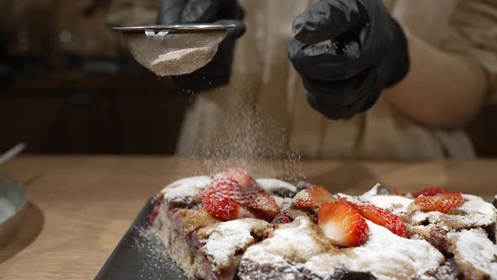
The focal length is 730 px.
Prompt: Tell me how far into the scene the metal sieve at <173, 46> sits, measured from the camera. Use centimetres. Format: JSON
Response: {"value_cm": 53.6}

